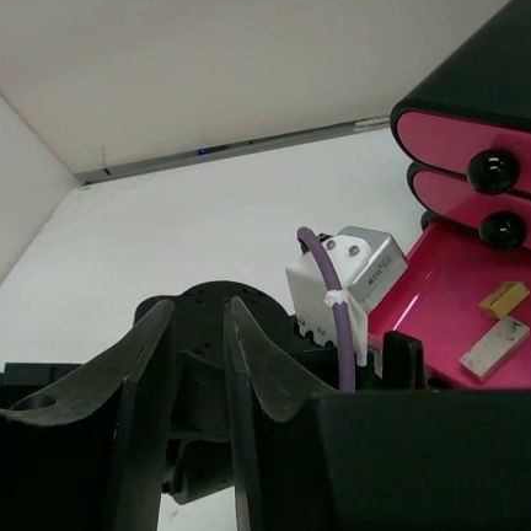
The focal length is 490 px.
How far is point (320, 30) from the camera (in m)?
0.638
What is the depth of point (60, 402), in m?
0.073
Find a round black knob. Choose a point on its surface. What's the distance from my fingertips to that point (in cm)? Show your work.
Where the fingertips would meet: pixel (200, 308), depth ≈ 14.9 cm
Round black knob: pixel (492, 173), depth ≈ 30.9 cm
Ahead = object depth − fingertip depth = 30.9 − 14.9 = 16.0 cm
Right of the fingertips ≈ 18.1 cm
Down from the fingertips ≈ -6.5 cm
Distance = √(ahead² + right² + down²) = √(16.0² + 18.1² + (-6.5)²) = 25.0 cm
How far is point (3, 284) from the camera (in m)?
0.879
